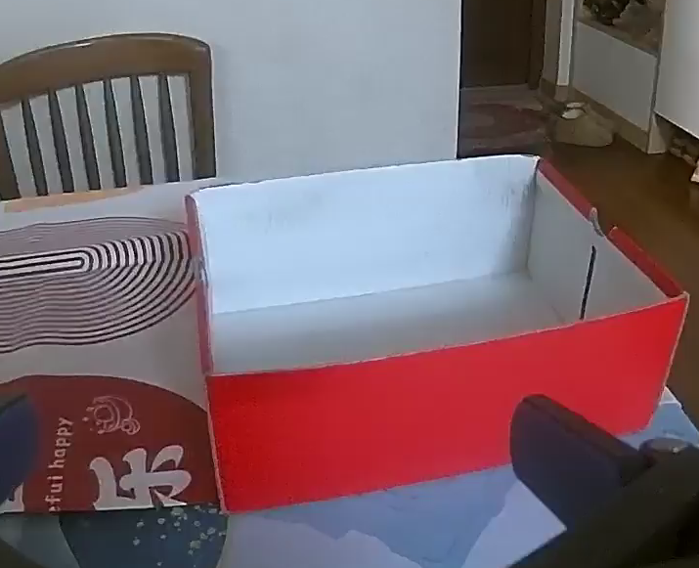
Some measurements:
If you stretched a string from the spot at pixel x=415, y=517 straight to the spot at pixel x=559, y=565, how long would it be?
Approximately 0.360 metres.

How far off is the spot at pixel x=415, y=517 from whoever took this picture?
Approximately 0.410 metres.

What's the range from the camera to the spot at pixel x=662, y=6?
Approximately 2.628 metres.

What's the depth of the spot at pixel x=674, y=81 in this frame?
Approximately 2.471 metres.

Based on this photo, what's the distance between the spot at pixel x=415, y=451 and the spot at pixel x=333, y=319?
Approximately 0.181 metres.

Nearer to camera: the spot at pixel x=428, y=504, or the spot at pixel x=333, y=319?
The spot at pixel x=428, y=504.

